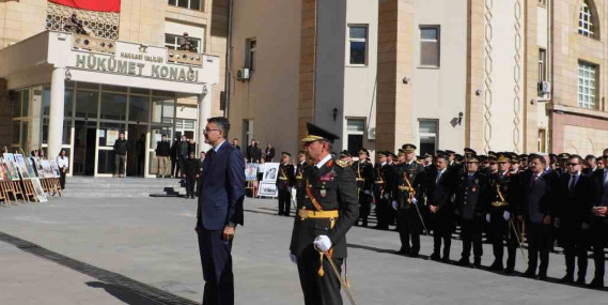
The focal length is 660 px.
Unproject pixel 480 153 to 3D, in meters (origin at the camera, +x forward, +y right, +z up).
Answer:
(25.54, 6.87, -0.04)

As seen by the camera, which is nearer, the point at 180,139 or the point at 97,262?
the point at 97,262

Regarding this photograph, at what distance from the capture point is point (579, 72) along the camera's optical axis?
34128mm

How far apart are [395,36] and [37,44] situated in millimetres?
13166

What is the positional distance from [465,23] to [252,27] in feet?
33.4

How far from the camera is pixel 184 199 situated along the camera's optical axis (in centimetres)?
2301

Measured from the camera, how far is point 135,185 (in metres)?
24.7

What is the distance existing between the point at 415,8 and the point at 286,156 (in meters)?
9.38

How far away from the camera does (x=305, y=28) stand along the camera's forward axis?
88.6 feet

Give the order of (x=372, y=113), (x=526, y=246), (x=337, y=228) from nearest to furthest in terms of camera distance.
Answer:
(x=337, y=228), (x=526, y=246), (x=372, y=113)

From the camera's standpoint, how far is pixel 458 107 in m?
25.5

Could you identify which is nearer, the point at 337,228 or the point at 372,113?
the point at 337,228

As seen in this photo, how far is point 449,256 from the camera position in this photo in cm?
1196

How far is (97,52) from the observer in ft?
82.0

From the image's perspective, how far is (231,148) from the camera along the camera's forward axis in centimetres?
661

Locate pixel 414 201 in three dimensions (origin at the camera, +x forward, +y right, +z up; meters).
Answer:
(12.07, 2.02, -0.90)

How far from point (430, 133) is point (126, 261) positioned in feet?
57.0

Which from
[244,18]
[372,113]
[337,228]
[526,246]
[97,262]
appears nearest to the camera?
[337,228]

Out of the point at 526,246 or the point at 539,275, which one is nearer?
the point at 539,275

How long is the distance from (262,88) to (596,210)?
70.7 feet

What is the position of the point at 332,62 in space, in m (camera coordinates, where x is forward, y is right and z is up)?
(26.19, 1.16, 3.59)

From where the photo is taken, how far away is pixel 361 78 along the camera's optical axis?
25598 millimetres

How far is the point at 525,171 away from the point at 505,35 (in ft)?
59.4
